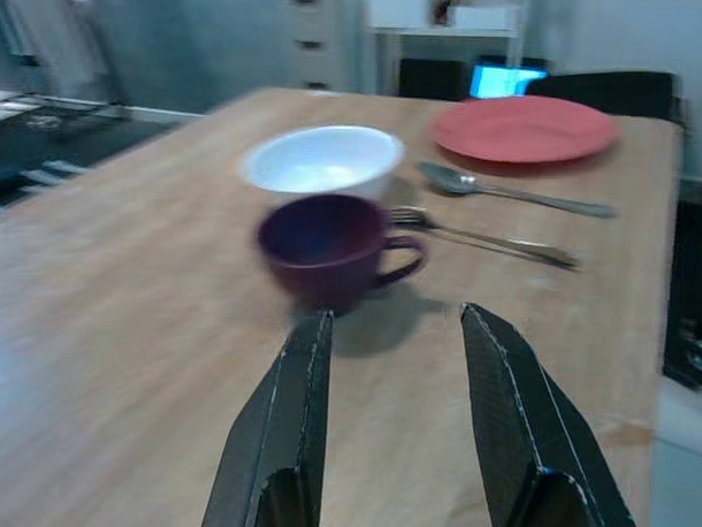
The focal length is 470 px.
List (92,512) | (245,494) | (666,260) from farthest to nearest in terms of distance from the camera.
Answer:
(666,260)
(92,512)
(245,494)

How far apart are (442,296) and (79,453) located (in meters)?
0.28

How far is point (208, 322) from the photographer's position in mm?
399

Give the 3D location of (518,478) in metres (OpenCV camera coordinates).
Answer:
(0.025, 0.032, 0.069)

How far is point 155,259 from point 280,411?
45.6 centimetres

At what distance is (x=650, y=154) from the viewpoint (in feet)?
1.88

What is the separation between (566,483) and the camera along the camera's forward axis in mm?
64

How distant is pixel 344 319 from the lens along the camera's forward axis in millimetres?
380

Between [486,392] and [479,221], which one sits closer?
[486,392]

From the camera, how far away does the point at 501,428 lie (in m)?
0.08

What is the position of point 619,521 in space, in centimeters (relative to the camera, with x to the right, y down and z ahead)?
(3.5, 3.4, 6.1)

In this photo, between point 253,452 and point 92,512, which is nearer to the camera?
point 253,452

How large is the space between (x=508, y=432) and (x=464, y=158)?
1.871 ft

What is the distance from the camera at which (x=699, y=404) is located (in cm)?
92.0

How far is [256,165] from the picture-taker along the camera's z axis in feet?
1.77

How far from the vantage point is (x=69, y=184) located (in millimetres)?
670

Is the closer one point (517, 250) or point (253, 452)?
point (253, 452)

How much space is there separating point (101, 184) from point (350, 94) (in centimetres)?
44.8

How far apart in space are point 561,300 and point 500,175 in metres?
0.22

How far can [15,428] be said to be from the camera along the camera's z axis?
1.076 feet

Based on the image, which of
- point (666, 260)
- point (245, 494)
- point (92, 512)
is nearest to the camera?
point (245, 494)

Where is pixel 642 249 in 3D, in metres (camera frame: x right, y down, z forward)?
(0.267, -0.013, 0.423)

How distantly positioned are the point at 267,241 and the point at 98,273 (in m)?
0.21
